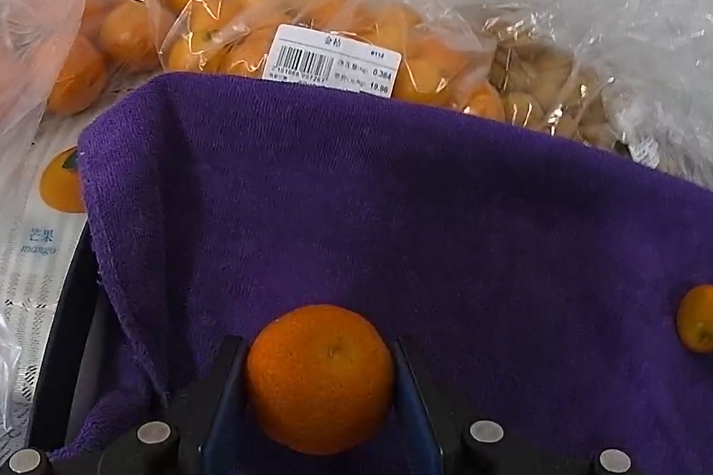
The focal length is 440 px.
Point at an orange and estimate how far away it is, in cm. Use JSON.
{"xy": [320, 367], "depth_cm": 9.7}
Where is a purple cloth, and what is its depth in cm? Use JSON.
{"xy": [540, 264], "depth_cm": 17.1}
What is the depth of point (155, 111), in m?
0.14
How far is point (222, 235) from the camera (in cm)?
15.7
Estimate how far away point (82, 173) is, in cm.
13.1
